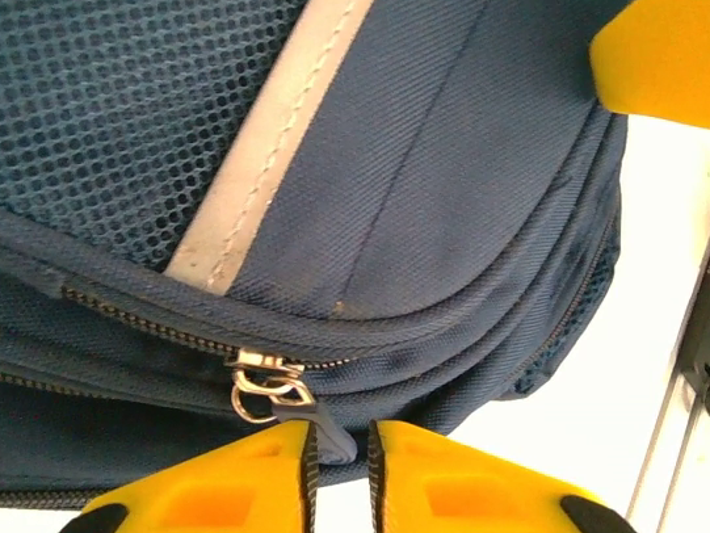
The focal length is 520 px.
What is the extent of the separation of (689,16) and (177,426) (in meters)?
0.120

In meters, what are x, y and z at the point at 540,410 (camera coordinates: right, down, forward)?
(0.089, 0.069, 0.253)

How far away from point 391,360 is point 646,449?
0.853ft

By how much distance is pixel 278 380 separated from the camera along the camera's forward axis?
93 mm

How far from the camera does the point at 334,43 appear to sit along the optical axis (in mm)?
85

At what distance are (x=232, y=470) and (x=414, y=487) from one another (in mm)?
25

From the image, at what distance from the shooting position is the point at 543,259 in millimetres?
129

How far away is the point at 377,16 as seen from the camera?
0.288 ft

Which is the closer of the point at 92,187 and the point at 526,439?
the point at 92,187

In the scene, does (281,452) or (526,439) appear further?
(526,439)

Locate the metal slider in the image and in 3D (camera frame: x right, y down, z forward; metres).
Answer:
(267, 389), at (-0.016, 0.022, 0.093)

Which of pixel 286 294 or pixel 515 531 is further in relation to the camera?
pixel 286 294

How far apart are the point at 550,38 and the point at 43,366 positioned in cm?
11.6

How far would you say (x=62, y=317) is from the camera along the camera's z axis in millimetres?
79

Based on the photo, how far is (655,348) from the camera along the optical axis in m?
0.316

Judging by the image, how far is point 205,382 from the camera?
9.8 centimetres

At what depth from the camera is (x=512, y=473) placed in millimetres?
72

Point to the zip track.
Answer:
(139, 315)

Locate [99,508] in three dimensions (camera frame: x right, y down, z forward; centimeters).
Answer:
(-3.1, 3.0, 6.2)
